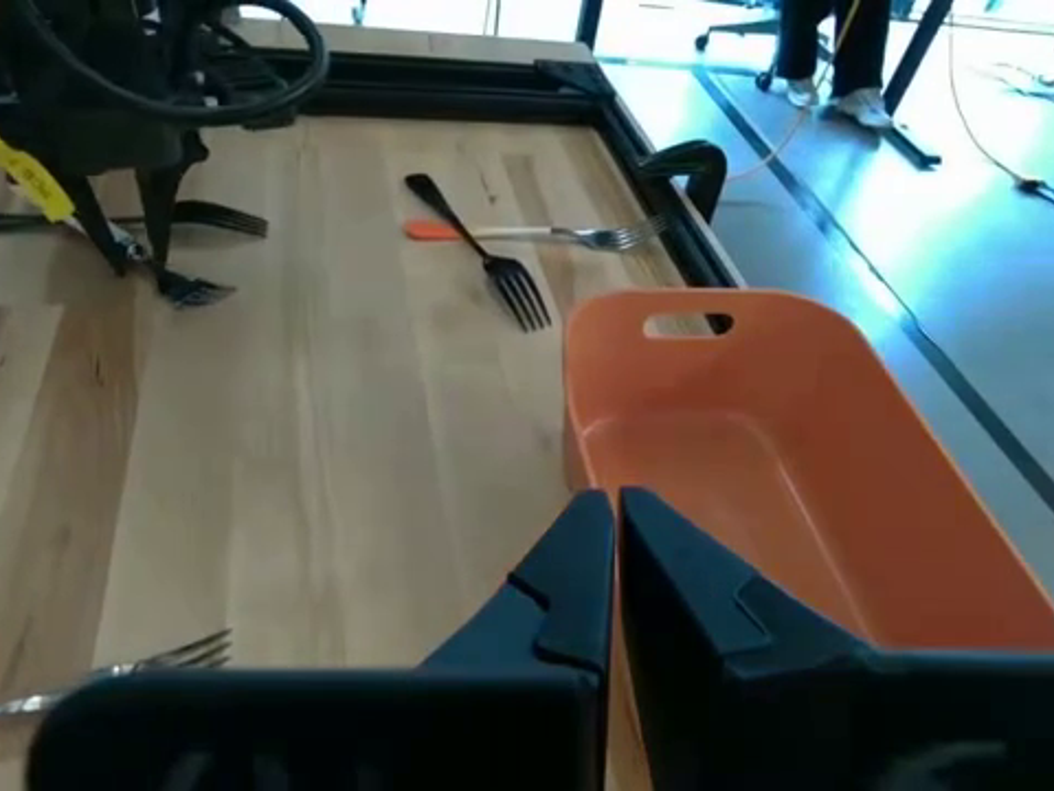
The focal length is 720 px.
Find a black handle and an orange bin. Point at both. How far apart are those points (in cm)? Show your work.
Black handle: at (418, 183), depth: about 50.4 cm
Orange bin: at (756, 418), depth: about 38.4 cm
Offset in the image plane: about 26.0 cm
Depth offset = 50.4 - 38.4 = 12.0 cm
Straight-line distance = sqrt(offset in the image plane^2 + depth offset^2) = sqrt(26.0^2 + 12.0^2) = 28.6 cm
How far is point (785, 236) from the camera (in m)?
2.295
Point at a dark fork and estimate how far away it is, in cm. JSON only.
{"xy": [506, 273], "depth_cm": 44.6}
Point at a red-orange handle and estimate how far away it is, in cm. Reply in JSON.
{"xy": [424, 229], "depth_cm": 47.0}
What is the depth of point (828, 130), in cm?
289.9
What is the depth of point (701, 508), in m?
0.347
